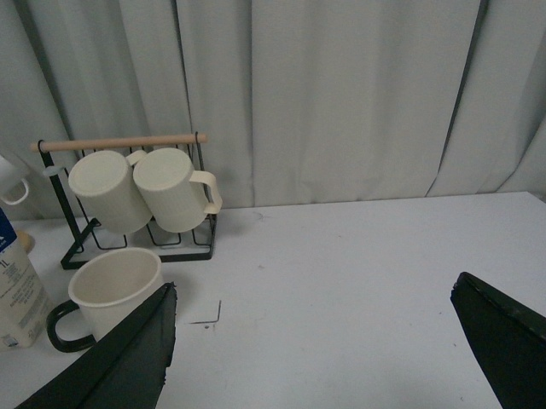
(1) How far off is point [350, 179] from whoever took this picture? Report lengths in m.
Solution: 0.627 m.
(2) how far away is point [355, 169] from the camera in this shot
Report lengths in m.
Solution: 0.614 m.
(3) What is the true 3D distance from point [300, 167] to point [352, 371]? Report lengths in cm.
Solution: 34.8 cm.
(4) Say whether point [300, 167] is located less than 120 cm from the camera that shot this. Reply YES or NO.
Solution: YES.
